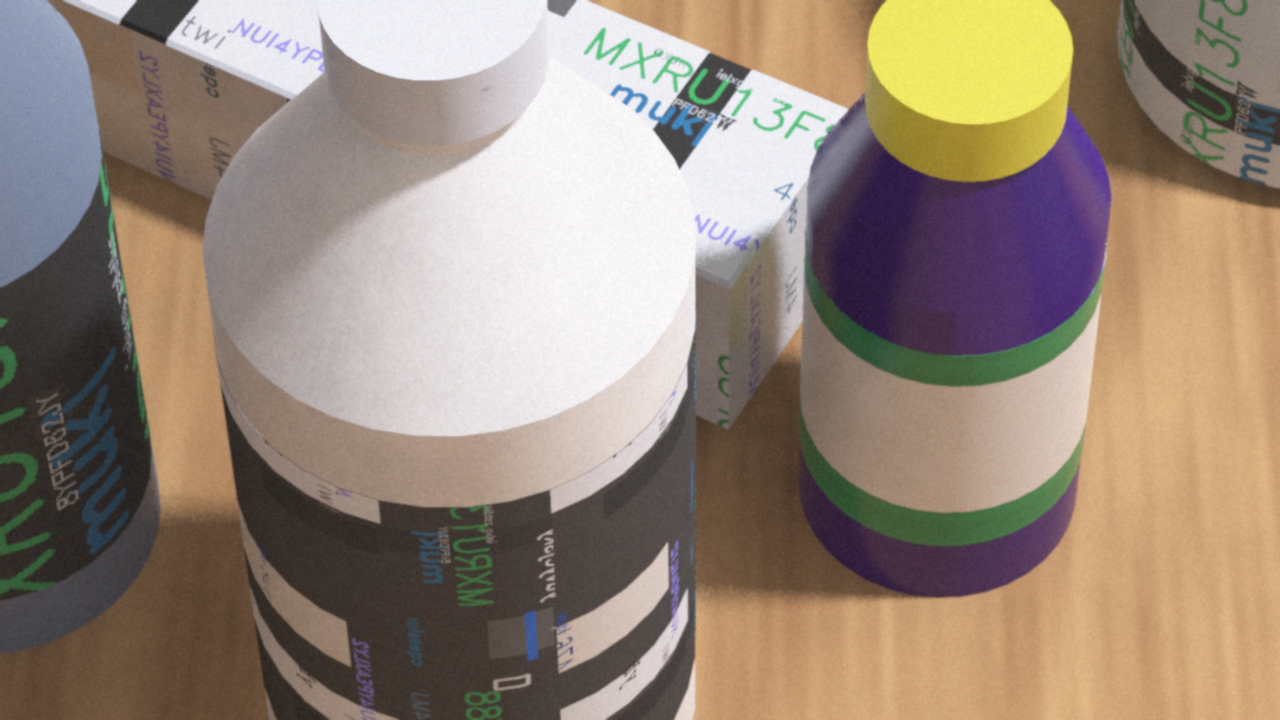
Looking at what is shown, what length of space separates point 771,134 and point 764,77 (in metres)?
0.012

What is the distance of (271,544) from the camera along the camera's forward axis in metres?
0.632

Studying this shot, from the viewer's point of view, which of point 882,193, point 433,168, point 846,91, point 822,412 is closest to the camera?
point 433,168

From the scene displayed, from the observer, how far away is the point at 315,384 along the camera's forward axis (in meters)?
0.591

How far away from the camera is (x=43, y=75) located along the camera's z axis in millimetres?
629

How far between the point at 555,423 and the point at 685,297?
0.090 ft

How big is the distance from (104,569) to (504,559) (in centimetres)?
11.4

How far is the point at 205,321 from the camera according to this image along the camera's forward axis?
0.748 meters

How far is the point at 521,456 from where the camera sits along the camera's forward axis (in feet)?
1.952

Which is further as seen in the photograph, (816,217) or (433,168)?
(816,217)

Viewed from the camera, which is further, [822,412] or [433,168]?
[822,412]

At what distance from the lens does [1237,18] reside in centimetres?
72.8

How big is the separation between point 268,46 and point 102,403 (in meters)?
0.085

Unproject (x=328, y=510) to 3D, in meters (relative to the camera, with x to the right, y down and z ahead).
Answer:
(-0.044, 0.021, 0.610)

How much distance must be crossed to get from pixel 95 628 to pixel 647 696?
0.333ft

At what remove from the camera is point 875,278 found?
0.653m

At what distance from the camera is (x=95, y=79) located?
29.69 inches

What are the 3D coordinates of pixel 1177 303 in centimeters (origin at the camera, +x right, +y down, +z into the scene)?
(9.2, -1.0, 74.8)

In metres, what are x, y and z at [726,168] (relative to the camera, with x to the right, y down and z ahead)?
(0.014, -0.031, 0.716)

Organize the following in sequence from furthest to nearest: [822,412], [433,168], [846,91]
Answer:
[846,91]
[822,412]
[433,168]

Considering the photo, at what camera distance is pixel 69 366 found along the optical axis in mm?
662

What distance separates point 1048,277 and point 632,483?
7.8 centimetres
